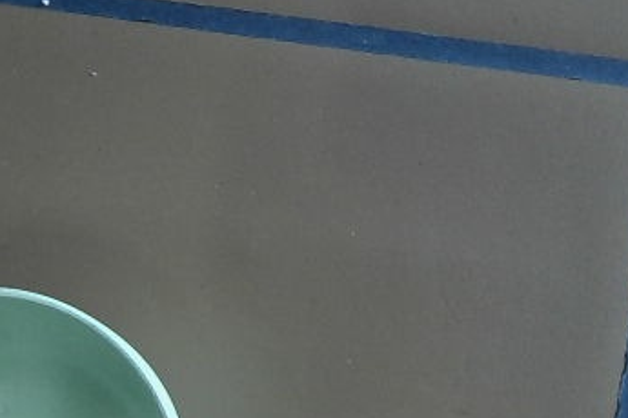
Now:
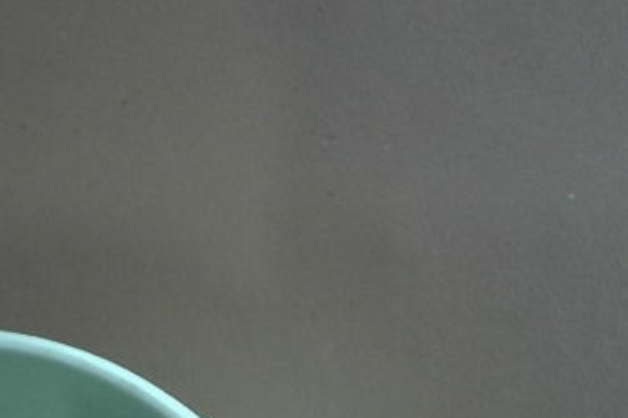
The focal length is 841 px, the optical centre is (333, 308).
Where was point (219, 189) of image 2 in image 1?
[152, 207]
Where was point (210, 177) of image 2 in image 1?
[147, 199]
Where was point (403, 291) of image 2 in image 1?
[253, 278]
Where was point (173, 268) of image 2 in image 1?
[122, 250]
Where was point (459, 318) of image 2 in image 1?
[283, 297]
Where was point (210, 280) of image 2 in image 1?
[142, 260]
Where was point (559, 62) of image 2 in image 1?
[355, 155]
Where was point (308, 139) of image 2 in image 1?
[207, 183]
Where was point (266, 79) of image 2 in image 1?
[185, 144]
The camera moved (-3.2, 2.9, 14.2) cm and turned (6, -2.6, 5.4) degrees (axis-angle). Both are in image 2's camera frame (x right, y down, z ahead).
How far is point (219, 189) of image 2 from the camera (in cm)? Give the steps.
Same point in image 1: (152, 207)
Lens distortion: small
With the camera's turn undone = (152, 207) rotated by (-6, 2.6, -5.4) degrees = (188, 311)
Disparity in y = 311 - 189 = 122 px
Pixels from centre = 311 - 308 = 3 px
Depth = (focal length * move down - pixels from centre * move ahead) / disparity = (841 * 2.9 - 3 * 14.2) / 122 = (2438.9 - 42.6) / 122 = 2396.3 / 122 = 19.6 cm
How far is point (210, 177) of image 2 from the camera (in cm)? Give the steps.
Same point in image 1: (147, 199)
Lens distortion: small
With the camera's turn undone = (147, 199) rotated by (-6, 2.6, -5.4) degrees = (183, 304)
Disparity in y = 304 - 177 = 127 px
Pixels from centre = 304 - 308 = -4 px
Depth = (focal length * move down - pixels from centre * move ahead) / disparity = (841 * 2.9 - (-4) * 14.2) / 127 = (2438.9 - (-56.8)) / 127 = 2495.7 / 127 = 19.7 cm
